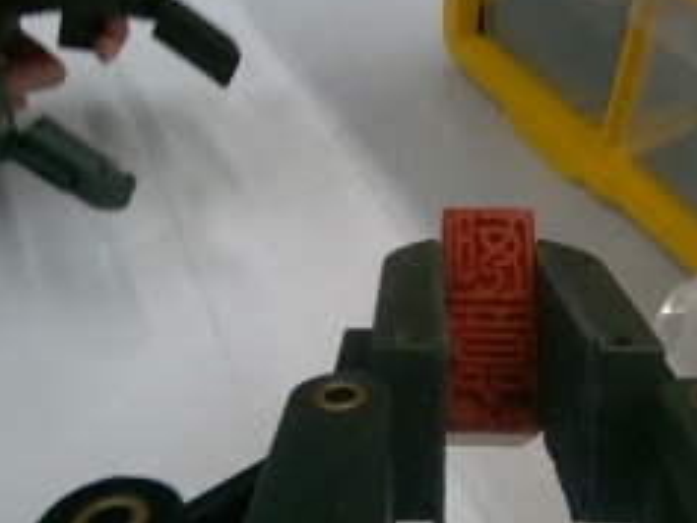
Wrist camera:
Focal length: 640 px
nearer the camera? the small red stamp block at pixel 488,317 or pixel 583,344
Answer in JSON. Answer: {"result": "pixel 583,344"}
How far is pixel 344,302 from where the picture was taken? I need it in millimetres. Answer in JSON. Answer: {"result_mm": 271}
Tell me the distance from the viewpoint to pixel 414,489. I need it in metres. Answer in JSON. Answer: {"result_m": 0.075}
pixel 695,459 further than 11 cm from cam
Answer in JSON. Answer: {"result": false}
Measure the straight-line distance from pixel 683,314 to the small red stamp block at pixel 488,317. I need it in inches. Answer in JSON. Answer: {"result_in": 2.5}
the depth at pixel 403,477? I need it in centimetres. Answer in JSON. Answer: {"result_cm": 7.5}
